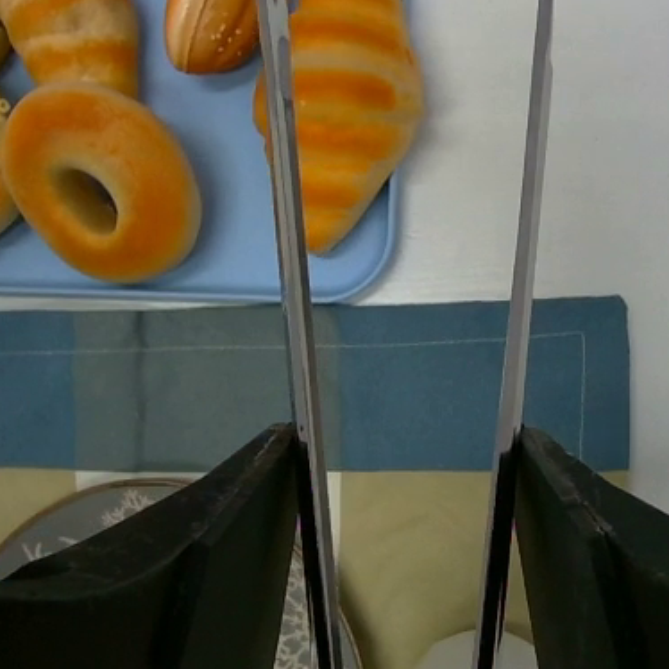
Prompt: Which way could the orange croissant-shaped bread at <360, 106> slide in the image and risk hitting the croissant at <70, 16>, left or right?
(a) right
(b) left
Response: (b) left

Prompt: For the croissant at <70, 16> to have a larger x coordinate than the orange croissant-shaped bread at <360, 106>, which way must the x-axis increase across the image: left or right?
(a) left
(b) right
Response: (a) left

